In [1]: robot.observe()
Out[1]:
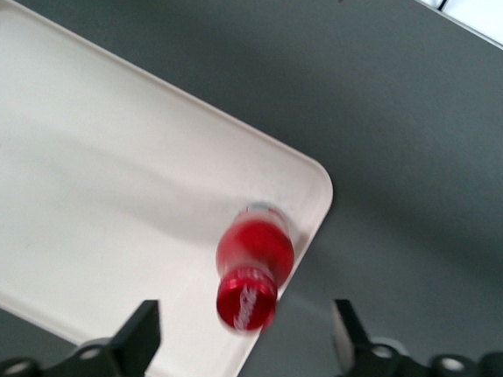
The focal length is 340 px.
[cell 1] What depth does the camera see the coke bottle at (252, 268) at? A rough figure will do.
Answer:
0.17 metres.
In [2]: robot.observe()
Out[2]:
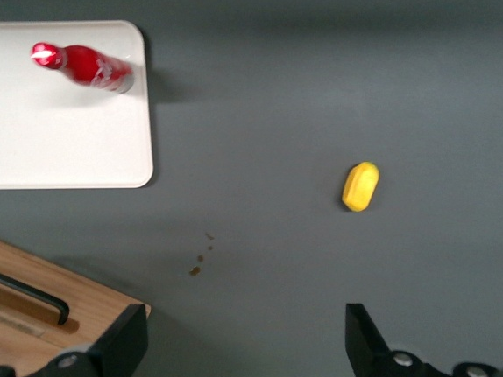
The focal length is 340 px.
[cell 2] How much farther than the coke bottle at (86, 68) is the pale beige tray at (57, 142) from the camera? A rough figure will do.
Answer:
0.15 metres.
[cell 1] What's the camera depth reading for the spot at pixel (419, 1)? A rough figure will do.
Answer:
0.32 metres.
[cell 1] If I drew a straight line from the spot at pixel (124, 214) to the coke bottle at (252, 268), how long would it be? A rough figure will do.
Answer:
0.21 metres.
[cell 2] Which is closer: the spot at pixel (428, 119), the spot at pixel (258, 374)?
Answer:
The spot at pixel (428, 119).
